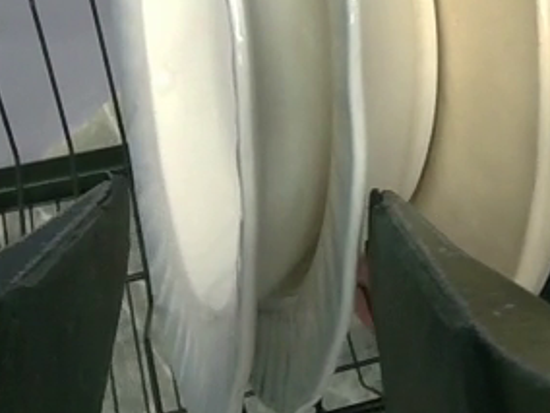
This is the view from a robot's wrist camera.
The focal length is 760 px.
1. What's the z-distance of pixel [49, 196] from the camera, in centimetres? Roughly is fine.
It's about 49cm away.
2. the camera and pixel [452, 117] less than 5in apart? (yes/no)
No
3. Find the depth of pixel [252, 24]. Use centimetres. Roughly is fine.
The depth is 13cm.
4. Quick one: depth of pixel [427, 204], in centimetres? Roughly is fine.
Close to 19cm.
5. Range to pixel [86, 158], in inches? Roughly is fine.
That's 18in.
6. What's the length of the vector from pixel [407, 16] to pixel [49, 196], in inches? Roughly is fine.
15in
